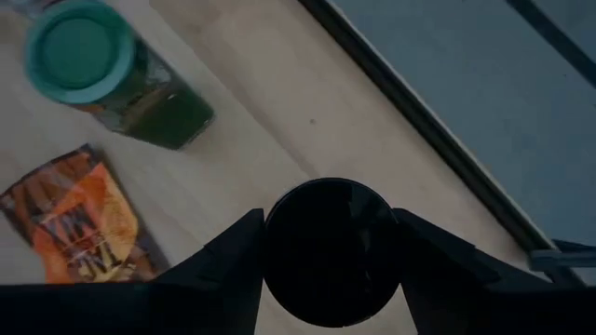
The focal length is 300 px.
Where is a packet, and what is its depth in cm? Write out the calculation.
Position in the image: (65, 206)
Endpoints: (41, 257), (127, 203)
Apparent span = sqrt((127 - 41)^2 + (257 - 203)^2) = 102 px
Actual span: about 6.8 cm
Depth = focal length * actual span / apparent span = 300 * 6.8 / 102 = 20.0 cm
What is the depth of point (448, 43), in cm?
114.1
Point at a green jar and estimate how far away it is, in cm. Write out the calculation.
Position in the image: (94, 69)
Endpoints: (84, 110), (147, 48)
Apparent span = sqrt((147 - 84)^2 + (110 - 48)^2) = 88 px
Actual span: about 3.8 cm
Depth = focal length * actual span / apparent span = 300 * 3.8 / 88 = 13.0 cm
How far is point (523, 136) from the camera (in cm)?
110.9
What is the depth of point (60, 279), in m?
0.206
